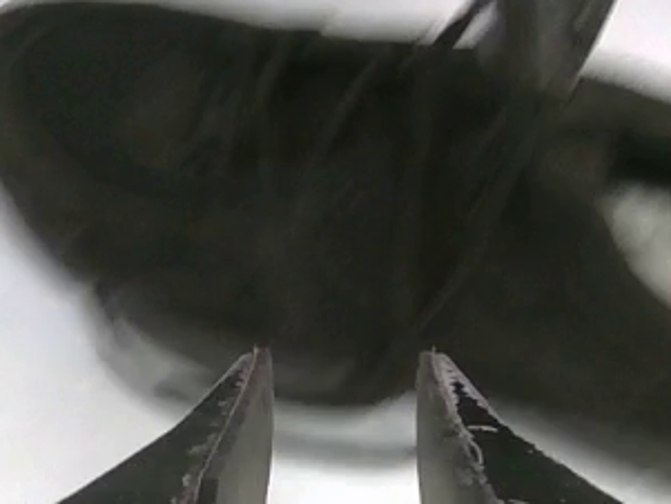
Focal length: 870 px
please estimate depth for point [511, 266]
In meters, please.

0.195 m.

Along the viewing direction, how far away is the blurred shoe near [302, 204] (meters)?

0.212 m.

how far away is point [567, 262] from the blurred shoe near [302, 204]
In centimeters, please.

6.4 cm.

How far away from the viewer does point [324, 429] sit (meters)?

0.273 m.

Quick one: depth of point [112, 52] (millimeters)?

237 mm.

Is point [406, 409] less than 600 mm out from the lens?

Yes.

